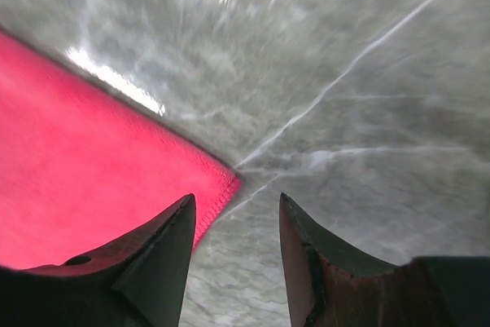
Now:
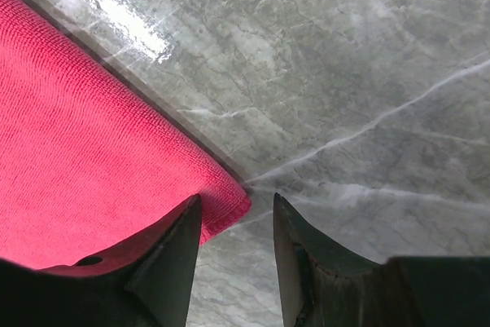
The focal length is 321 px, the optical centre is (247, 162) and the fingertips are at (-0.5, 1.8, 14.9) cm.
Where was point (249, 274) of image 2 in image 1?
[254, 253]
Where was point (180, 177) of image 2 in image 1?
[181, 171]
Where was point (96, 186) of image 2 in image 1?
[116, 194]
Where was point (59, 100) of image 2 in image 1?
[80, 127]
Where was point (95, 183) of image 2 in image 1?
[115, 192]
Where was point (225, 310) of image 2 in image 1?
[242, 294]
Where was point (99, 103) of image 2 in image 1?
[110, 121]
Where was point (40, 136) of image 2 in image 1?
[68, 160]
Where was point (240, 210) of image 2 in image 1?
[234, 193]
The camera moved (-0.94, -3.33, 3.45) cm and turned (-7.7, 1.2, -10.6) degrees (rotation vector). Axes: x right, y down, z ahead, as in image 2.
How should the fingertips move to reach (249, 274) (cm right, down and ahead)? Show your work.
Same point in image 1: (254, 253)
Lens distortion: small
With the camera's turn undone = (254, 253) rotated by (7.7, -1.2, 10.6) degrees = (235, 207)
Disparity in y = 207 − 274 = -67 px
Pixels from centre = 207 − 162 = 45 px
Depth = (focal length × move down − pixels from centre × move ahead) / disparity = (321 × (-3.33) − 45 × 3.45) / (-67) = (-1068.93 − 155.25) / (-67) = -1224.18 / (-67) = 18.3 cm
Right of the camera = (x − centre x) × depth / focal length = (249 − 247) × 18.3 / 321 = 0.1 cm
Down from the camera = (y − centre y) × depth / focal length = (274 − 162) × 18.3 / 321 = 6.4 cm
Offset = (right, down, depth) − fingertips = (0.1, 6.4, 18.3) − (-0.5, 1.8, 14.9) = (0.6, 4.6, 3.4) cm
Between the fingers? no
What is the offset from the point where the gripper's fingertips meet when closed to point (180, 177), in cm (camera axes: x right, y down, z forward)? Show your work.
Same point in image 1: (181, 171)
Lens distortion: small
With the camera's turn undone = (181, 171) rotated by (7.7, -1.2, 10.6) degrees = (177, 115)
Disparity in y = 115 − 177 = -62 px
Pixels from centre = 115 − 162 = -47 px
Depth = (focal length × move down − pixels from centre × move ahead) / disparity = (321 × (-3.33) − (-47) × 3.45) / (-62) = (-1068.93 − (-162.15)) / (-62) = -906.78 / (-62) = 14.6 cm
Right of the camera = (x − centre x) × depth / focal length = (180 − 247) × 14.6 / 321 = -3.0 cm
Down from the camera = (y − centre y) × depth / focal length = (177 − 162) × 14.6 / 321 = 0.7 cm
Offset = (right, down, depth) − fingertips = (-3.0, 0.7, 14.6) − (-0.5, 1.8, 14.9) = (-2.5, -1.1, -0.3) cm
Between the fingers? maybe
